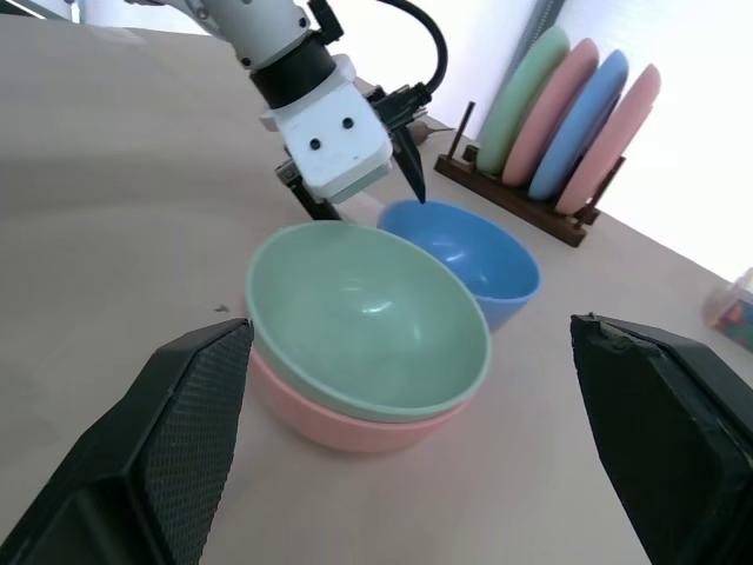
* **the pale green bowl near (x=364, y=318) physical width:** 12 cm
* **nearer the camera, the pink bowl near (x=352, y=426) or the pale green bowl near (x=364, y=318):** The pink bowl
